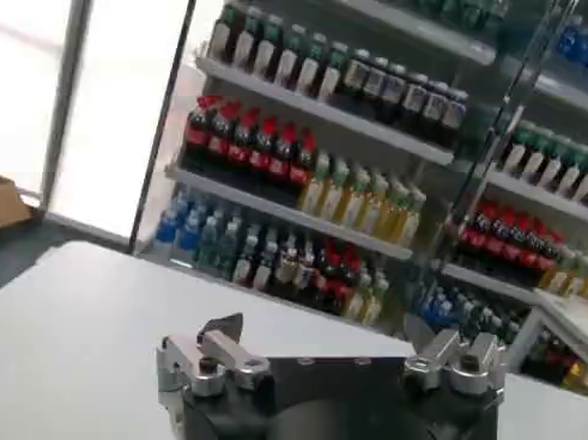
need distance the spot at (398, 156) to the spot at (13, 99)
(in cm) 175cm.
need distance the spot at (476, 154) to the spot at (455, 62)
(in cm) 44cm.
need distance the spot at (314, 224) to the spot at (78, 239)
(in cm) 129cm.
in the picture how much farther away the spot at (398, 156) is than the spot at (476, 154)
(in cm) 41cm.
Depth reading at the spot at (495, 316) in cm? 152cm.
